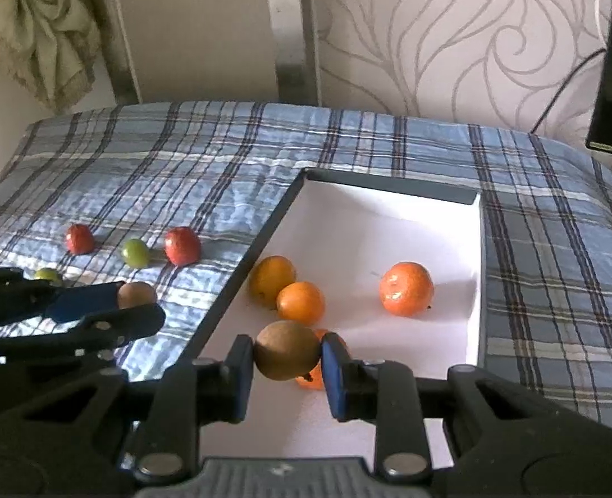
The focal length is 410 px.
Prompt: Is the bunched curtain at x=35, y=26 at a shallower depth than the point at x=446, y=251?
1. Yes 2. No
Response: 2.

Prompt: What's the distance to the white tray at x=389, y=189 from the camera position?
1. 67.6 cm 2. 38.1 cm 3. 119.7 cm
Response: 2.

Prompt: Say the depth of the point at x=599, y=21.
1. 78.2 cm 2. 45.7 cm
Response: 2.

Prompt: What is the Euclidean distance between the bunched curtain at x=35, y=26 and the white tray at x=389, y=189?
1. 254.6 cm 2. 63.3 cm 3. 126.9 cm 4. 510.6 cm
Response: 2.

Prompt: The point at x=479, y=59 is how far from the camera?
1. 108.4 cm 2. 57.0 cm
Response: 2.

